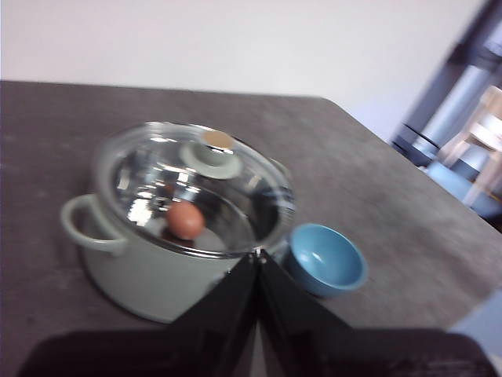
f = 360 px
[INFO] fingers to the brown egg at (185, 219) forward along the tool axis: 31 centimetres
[INFO] the lid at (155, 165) range from camera: 48 centimetres
[INFO] left or right from the gripper to the brown egg at (185, 219): Left
[INFO] TCP lateral offset to the lid: Left by 14 centimetres
